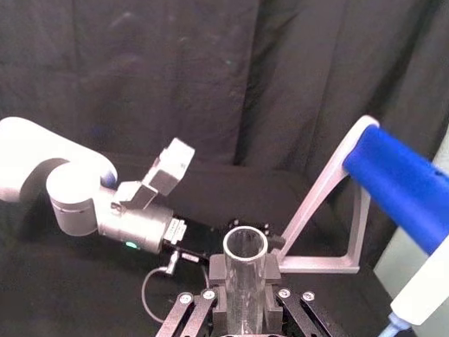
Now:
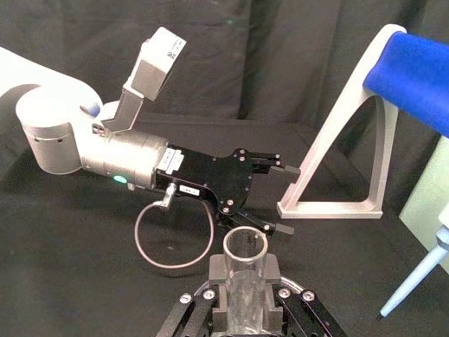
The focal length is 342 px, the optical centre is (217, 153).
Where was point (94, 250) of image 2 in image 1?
[103, 303]
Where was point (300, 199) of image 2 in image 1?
[287, 254]
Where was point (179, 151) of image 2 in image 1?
[182, 221]
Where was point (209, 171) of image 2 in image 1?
[208, 241]
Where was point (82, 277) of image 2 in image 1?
[93, 329]
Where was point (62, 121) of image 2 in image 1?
[86, 198]
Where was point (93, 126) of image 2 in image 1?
[111, 203]
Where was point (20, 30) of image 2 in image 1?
[37, 80]
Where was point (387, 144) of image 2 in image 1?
[363, 212]
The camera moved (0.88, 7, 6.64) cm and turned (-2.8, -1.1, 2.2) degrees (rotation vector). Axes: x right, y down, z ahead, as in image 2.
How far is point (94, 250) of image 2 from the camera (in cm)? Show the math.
Match in image 1: (103, 303)
Lens distortion: small
Corrected for the turn = (103, 303) rotated by (2.8, 1.1, -2.2) degrees = (118, 287)
Parallax in y = 287 − 250 = 37 px
Pixels from centre = 287 − 153 = 134 px
Depth = (focal length × move down − pixels from centre × move ahead) ÷ parallax = (342 × 7 − 134 × 6.64) ÷ 37 = (2394 − 889.76) ÷ 37 = 1504.24 ÷ 37 = 40.7 cm
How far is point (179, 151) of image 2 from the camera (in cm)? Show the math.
Match in image 1: (182, 221)
Lens distortion: small
Corrected for the turn = (182, 221) rotated by (2.8, 1.1, -2.2) degrees = (191, 205)
Parallax in y = 205 − 151 = 54 px
Pixels from centre = 205 − 153 = 52 px
Depth = (focal length × move down − pixels from centre × move ahead) ÷ parallax = (342 × 7 − 52 × 6.64) ÷ 54 = (2394 − 345.28) ÷ 54 = 2048.72 ÷ 54 = 37.9 cm
